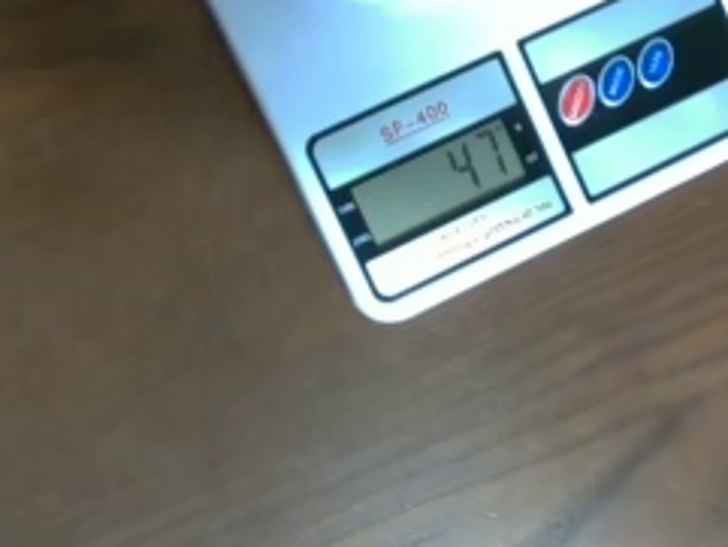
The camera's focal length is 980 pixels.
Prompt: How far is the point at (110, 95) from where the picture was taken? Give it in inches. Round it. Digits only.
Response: 12

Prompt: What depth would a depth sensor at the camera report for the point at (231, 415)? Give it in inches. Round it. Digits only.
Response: 12

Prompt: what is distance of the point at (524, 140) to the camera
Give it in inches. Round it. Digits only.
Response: 12

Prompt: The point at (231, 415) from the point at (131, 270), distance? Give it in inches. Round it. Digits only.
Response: 2

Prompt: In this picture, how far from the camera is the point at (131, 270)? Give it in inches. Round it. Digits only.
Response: 12

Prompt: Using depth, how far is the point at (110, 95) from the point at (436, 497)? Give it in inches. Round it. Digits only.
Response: 6

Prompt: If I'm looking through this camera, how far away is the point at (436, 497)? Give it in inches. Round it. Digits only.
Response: 12

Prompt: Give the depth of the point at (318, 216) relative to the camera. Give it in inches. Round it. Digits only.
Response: 12

